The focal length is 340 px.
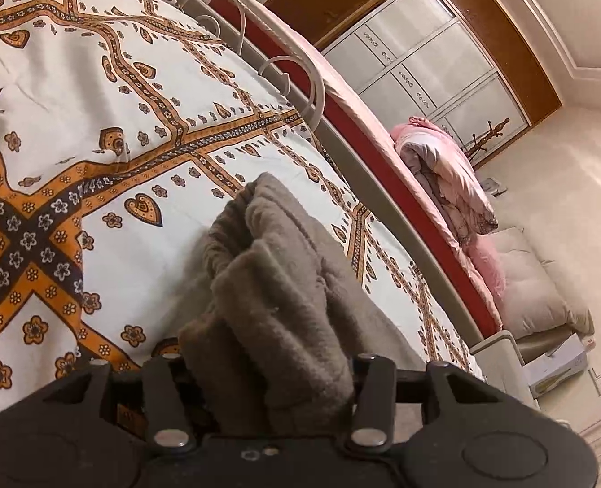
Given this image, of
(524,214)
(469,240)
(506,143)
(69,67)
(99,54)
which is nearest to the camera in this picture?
(69,67)

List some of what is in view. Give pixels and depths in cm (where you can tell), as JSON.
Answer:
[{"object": "white wardrobe", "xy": [436, 62], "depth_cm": 321.6}, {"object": "bed", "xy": [55, 93], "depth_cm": 15.6}, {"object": "cardboard box", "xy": [558, 363]}]

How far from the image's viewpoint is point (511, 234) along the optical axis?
6.418 feet

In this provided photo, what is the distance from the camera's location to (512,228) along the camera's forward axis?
2.018 meters

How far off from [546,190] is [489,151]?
1.317 metres

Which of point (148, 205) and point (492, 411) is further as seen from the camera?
point (148, 205)

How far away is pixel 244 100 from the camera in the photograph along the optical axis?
421mm

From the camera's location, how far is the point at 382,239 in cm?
55.8

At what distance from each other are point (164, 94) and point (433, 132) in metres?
1.873

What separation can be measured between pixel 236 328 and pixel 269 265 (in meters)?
0.022

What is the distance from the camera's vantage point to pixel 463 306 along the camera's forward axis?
4.223 ft

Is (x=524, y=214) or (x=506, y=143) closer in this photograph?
(x=524, y=214)

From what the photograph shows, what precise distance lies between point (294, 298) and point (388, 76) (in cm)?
396.5

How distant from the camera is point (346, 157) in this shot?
109.2 centimetres

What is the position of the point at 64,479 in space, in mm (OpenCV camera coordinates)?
(-40, 40, 36)

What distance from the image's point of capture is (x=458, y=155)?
4.926 ft

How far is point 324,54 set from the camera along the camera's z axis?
3.403 m

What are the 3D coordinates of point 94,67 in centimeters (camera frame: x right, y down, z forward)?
(-14.9, -13.6, 18.9)
